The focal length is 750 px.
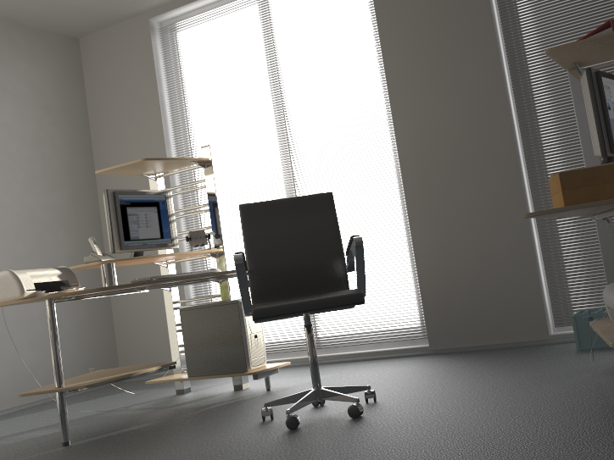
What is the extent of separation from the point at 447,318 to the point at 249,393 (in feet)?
4.56

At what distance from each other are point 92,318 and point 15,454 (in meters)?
2.58

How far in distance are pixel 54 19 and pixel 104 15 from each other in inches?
15.4

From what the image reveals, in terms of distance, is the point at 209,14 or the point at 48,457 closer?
the point at 48,457

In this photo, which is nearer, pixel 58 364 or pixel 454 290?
pixel 58 364

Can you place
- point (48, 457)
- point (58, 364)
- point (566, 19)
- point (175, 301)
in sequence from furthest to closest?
point (175, 301)
point (566, 19)
point (58, 364)
point (48, 457)

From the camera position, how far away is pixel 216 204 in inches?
190

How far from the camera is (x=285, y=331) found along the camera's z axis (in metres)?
5.81

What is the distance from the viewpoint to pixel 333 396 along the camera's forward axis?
3.40 metres

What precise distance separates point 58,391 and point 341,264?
1494mm

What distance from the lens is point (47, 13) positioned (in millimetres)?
5950

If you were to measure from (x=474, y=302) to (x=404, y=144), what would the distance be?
3.80 feet

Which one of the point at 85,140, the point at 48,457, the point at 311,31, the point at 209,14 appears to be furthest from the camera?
the point at 85,140

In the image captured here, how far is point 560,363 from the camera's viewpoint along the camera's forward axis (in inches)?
152

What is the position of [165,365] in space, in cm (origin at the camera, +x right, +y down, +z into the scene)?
(-76, 73, 415)

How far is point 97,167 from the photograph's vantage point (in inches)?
257

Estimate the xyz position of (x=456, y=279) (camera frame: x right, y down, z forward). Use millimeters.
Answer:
(982, 322, 4915)

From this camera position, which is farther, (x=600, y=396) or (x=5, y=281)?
(x=5, y=281)

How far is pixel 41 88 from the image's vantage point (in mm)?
6164

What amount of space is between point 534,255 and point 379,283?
1.19 meters

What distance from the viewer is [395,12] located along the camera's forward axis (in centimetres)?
509

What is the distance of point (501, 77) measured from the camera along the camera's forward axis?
186 inches

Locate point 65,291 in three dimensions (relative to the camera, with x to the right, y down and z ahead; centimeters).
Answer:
(-124, 32, 393)
